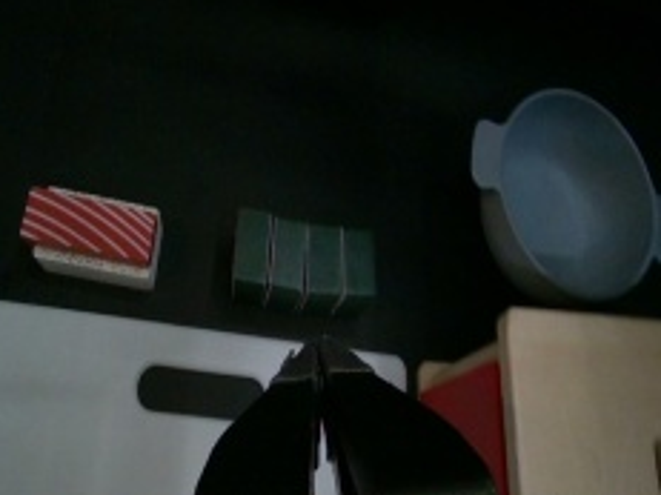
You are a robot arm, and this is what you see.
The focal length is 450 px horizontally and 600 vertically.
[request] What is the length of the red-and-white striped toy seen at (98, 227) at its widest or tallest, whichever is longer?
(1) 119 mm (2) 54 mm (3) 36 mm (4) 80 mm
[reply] 4
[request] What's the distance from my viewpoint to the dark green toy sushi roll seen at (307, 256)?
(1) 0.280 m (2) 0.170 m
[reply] 1
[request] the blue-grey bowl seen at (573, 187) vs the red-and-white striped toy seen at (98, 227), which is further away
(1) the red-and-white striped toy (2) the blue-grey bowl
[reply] 2
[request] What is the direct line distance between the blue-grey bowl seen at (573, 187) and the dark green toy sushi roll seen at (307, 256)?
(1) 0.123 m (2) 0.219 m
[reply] 2
